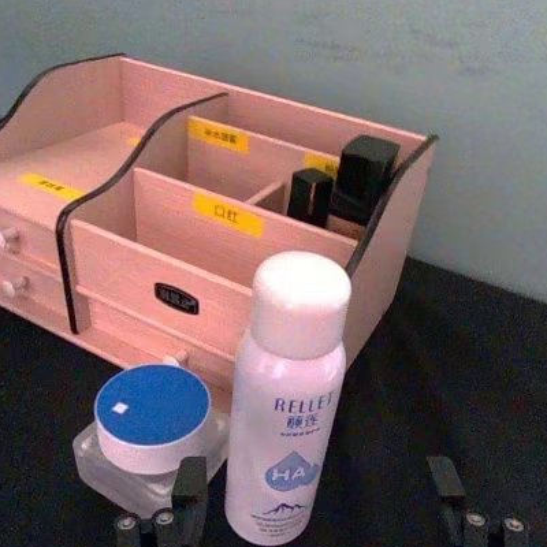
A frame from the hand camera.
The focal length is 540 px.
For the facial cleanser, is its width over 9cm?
no
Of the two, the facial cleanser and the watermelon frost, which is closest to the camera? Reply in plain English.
Checking the facial cleanser against the watermelon frost, the one with less depth is the facial cleanser.
